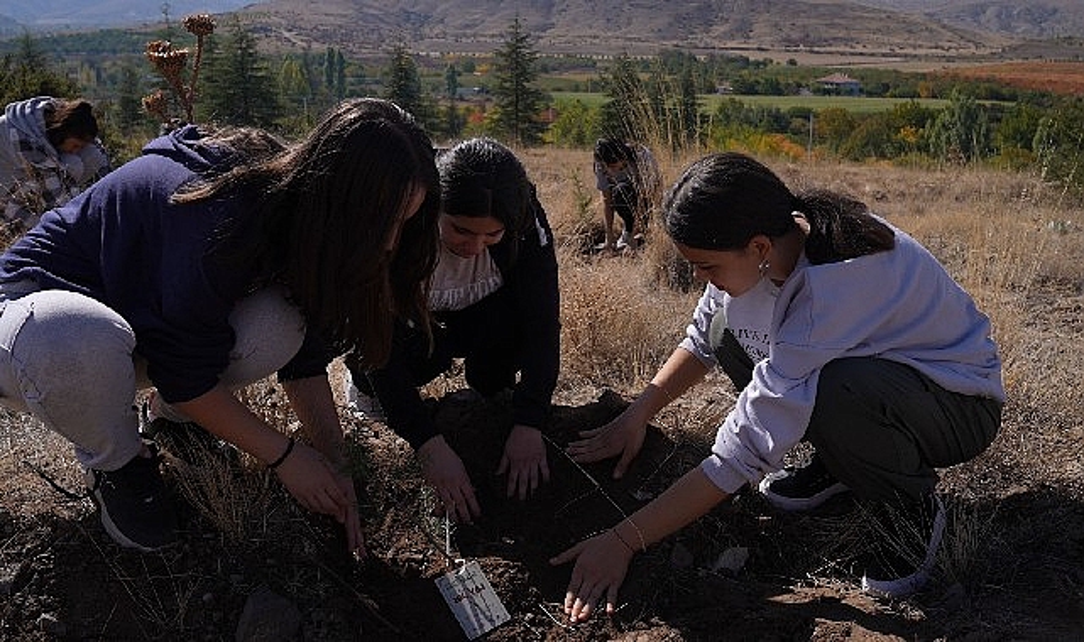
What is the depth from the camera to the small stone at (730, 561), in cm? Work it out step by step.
Opposite edges: (715, 560), (748, 560)
True span across the view ≈ 7.5 cm
Span in the image = 748 − 715 = 33 px
Focal length ≈ 930 px
Distance = focal length × true span ÷ span in the image = 930 × 7.5 ÷ 33 = 211.4 cm
